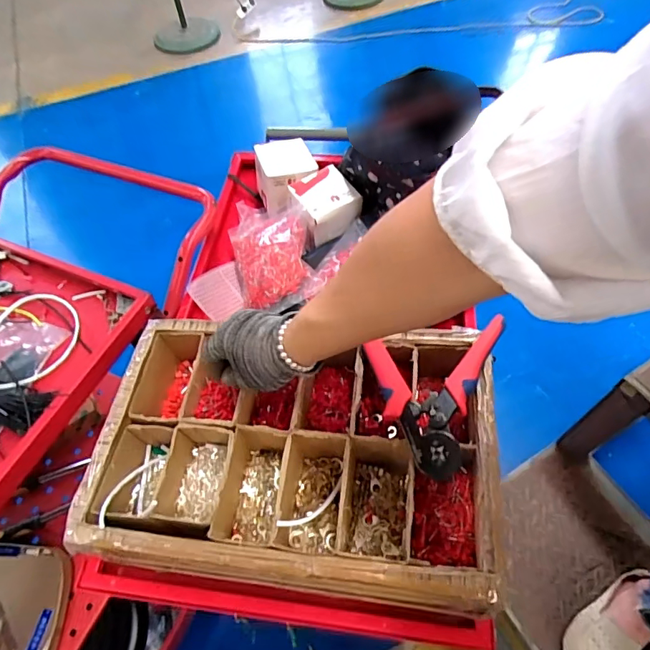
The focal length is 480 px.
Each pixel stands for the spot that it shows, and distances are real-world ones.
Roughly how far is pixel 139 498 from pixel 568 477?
2.519 ft

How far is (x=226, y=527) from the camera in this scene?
475 mm

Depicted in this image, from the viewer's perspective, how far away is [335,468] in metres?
0.511

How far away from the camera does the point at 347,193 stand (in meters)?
0.698

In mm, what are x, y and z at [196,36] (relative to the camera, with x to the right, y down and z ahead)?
(-667, -1500, 2470)

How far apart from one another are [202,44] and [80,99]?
69.5 cm

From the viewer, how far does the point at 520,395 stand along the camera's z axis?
131.3 cm

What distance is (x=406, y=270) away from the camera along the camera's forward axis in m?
0.294

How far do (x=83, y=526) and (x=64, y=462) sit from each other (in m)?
0.473

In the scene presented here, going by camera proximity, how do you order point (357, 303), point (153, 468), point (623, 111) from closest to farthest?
point (623, 111) < point (357, 303) < point (153, 468)

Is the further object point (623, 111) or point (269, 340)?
point (269, 340)

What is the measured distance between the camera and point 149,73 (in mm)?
2521

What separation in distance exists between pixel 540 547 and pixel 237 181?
2.726 ft

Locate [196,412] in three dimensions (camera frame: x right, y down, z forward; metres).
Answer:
(-0.141, 0.096, 0.520)

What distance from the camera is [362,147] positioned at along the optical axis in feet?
2.130

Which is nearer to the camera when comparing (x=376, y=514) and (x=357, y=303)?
(x=357, y=303)

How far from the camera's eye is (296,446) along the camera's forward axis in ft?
1.675

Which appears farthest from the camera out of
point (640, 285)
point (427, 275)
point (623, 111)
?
point (427, 275)

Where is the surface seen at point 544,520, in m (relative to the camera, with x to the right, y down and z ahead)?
(0.390, 0.348, 0.845)

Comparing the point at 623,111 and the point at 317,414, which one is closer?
the point at 623,111

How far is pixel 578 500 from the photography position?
875 mm

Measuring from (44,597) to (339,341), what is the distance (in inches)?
27.52

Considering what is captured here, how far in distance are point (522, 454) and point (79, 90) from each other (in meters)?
2.567
